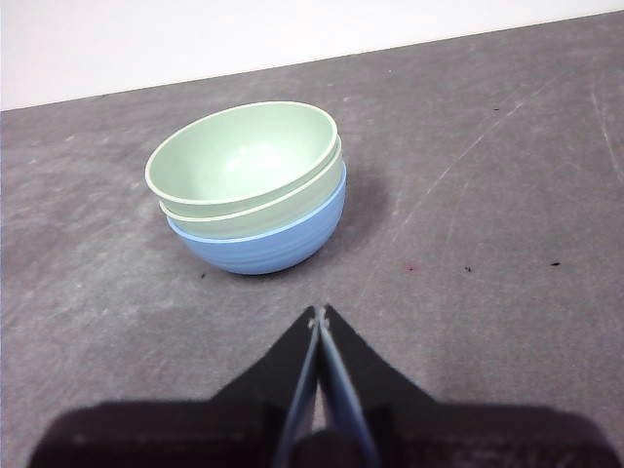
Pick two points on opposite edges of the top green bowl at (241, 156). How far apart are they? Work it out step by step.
Physical size ≈ 12.6 cm
Edges: (150, 188), (335, 126)
Size in pixels = √((335 - 150)² + (188 - 126)²) = 195 px
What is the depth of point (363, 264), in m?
0.317
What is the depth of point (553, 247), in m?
0.291
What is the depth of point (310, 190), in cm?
27.1
